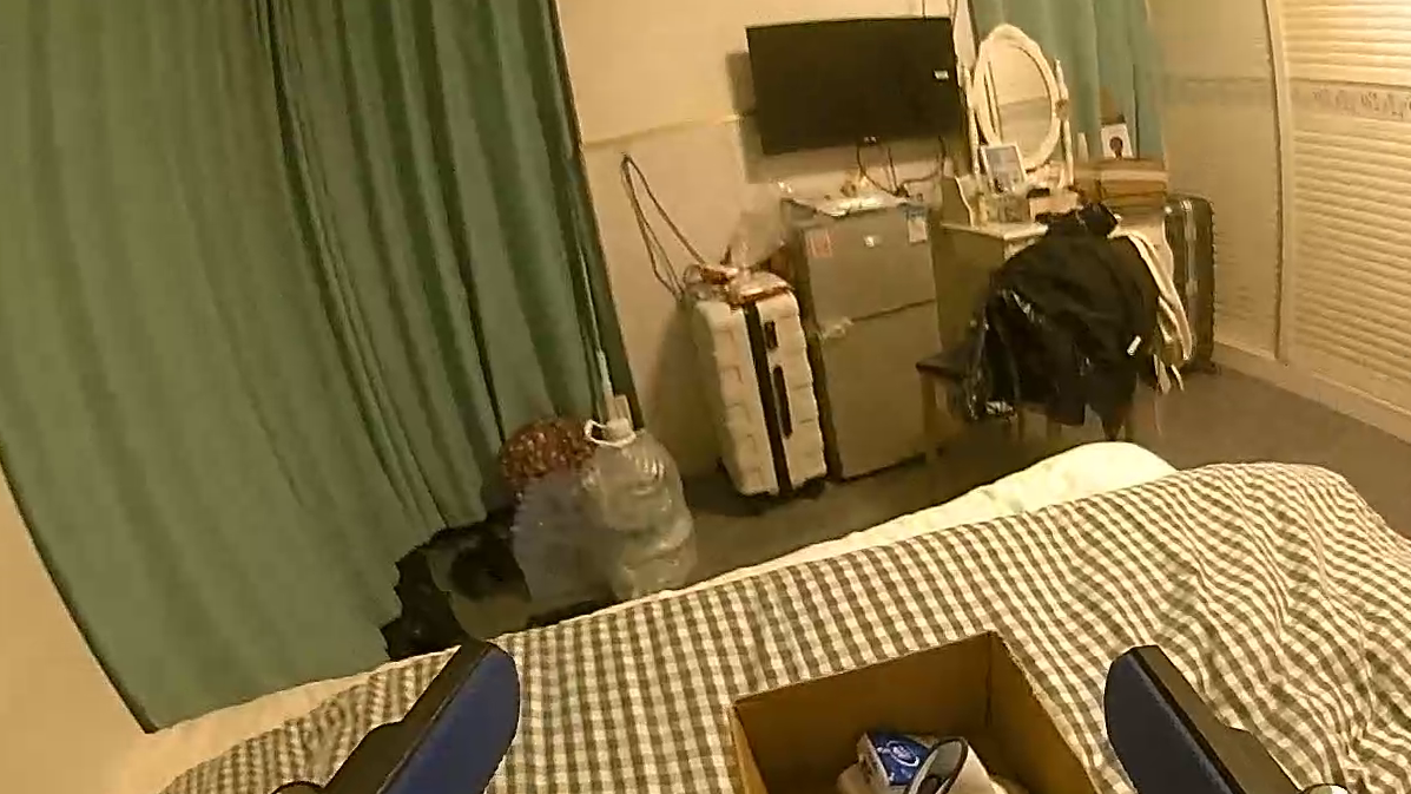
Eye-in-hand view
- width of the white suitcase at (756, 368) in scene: 0.30 metres.
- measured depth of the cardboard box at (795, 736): 0.47 metres.
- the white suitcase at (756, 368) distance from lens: 1.99 metres.
